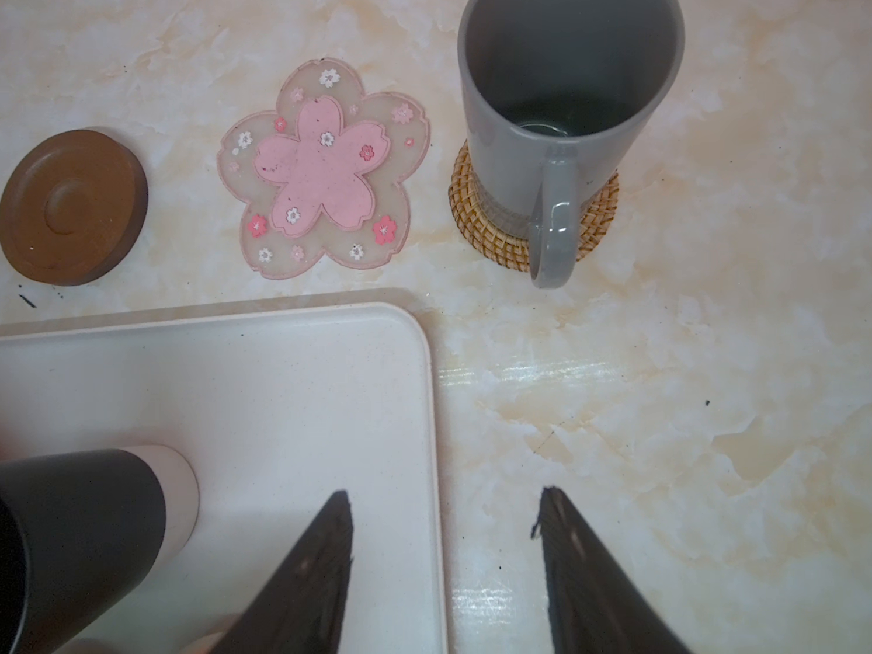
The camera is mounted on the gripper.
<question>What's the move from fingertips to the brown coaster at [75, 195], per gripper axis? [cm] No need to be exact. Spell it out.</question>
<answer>twenty-seven centimetres left, two centimetres up, twenty-three centimetres forward</answer>
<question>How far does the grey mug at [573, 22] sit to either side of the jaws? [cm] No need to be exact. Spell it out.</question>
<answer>six centimetres right</answer>
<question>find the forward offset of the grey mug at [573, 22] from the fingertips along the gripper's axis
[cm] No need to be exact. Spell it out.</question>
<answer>fifteen centimetres</answer>
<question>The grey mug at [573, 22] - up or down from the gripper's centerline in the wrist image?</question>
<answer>up</answer>
